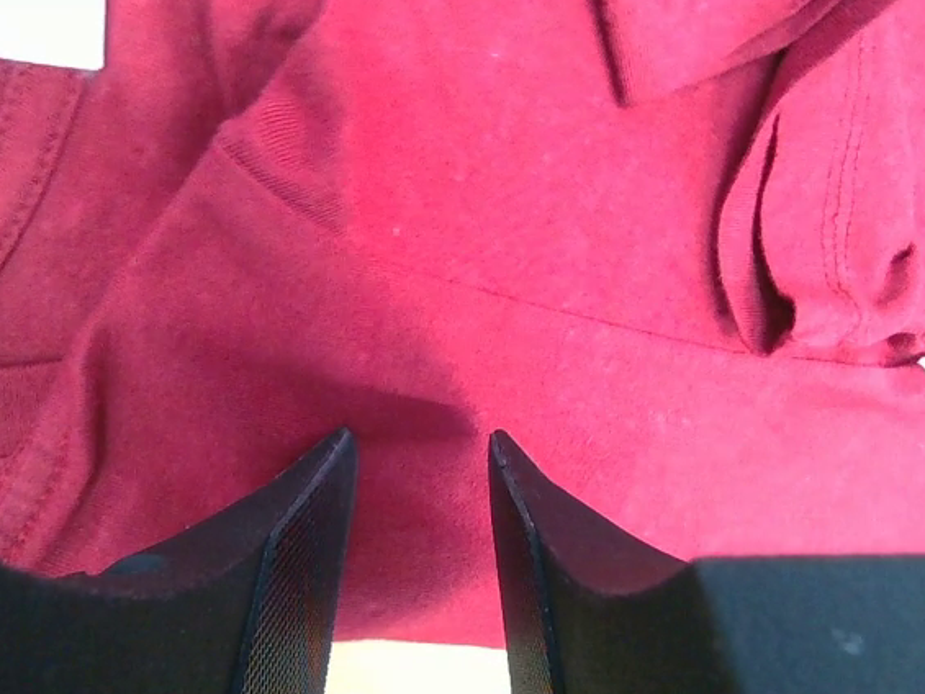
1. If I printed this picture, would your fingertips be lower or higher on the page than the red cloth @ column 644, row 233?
Lower.
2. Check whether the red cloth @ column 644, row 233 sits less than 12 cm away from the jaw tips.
Yes.
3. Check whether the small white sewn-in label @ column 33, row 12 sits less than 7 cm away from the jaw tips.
No.
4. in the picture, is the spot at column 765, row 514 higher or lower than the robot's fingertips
Lower.
